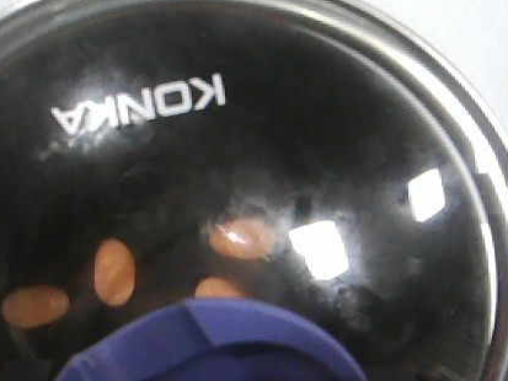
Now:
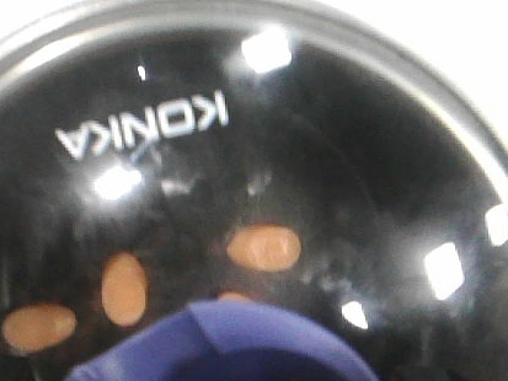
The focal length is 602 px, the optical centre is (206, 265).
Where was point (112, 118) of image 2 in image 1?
[109, 98]
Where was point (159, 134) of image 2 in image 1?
[155, 113]
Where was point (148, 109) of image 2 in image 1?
[145, 89]
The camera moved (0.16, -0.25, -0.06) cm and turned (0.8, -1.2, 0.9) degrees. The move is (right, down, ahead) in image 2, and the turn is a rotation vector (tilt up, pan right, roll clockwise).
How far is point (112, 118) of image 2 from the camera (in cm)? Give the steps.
In image 1: (109, 98)
Lens distortion: small
Corrected for the turn = (109, 98) rotated by (-0.8, 1.2, -0.9) degrees = (120, 109)
Disparity in y = 109 − 118 = -9 px, too small to triangulate
Depth ≈ 14.0 cm
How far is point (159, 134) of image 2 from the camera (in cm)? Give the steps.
In image 1: (155, 113)
Lens distortion: small
Corrected for the turn = (155, 113) rotated by (-0.8, 1.2, -0.9) degrees = (166, 123)
Disparity in y = 123 − 134 = -11 px
Pixels from centre = 123 − 265 = -142 px
Depth = (focal length × move down − pixels from centre × move ahead) ÷ disparity = (602 × (-0.25) − (-142) × (-0.06)) ÷ (-11) = (-150.5 − 8.52) ÷ (-11) = -159.02 ÷ (-11) = 14.5 cm
